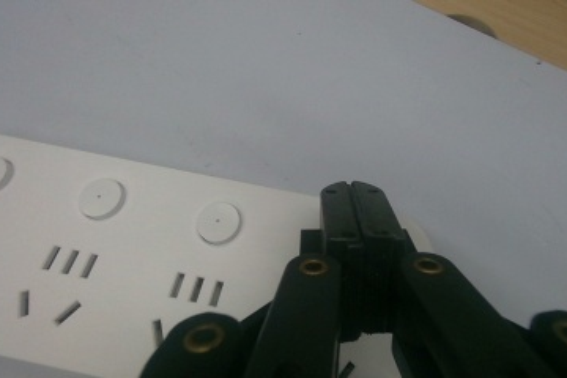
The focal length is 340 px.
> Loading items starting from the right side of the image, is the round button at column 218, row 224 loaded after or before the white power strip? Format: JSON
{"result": "before"}
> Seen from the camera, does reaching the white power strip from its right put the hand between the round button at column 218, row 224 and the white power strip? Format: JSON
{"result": "yes"}
